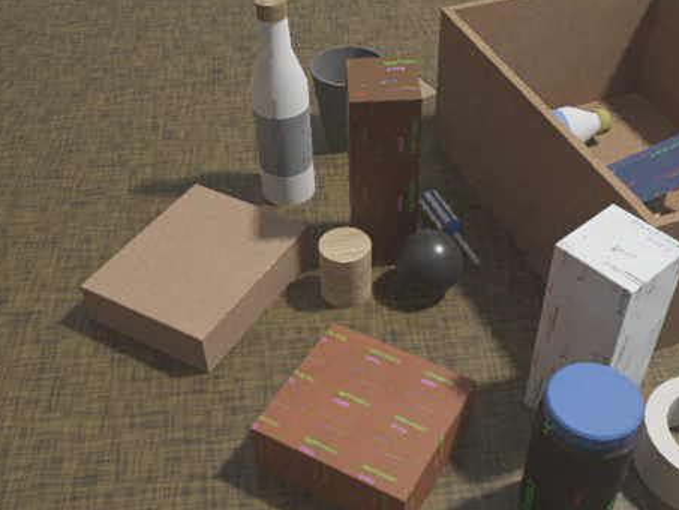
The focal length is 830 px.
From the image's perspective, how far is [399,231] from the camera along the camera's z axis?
0.847 metres

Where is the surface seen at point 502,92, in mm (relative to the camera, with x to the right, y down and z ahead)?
(164, -163, 841)

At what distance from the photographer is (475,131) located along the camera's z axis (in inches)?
36.41

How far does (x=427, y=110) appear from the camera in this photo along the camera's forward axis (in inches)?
42.51

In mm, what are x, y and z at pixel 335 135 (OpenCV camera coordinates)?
(-5, -143, 1016)

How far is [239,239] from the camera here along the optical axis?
2.777ft

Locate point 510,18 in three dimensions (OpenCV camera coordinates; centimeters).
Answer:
(19.6, -26.9, 96.3)

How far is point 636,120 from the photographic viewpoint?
1057 mm

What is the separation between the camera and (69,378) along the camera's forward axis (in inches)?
30.72

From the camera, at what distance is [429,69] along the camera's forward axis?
1168 mm

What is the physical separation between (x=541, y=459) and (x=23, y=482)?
0.427m

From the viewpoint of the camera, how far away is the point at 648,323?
0.634 meters

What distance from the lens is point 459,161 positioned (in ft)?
3.246

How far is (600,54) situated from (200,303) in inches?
23.70
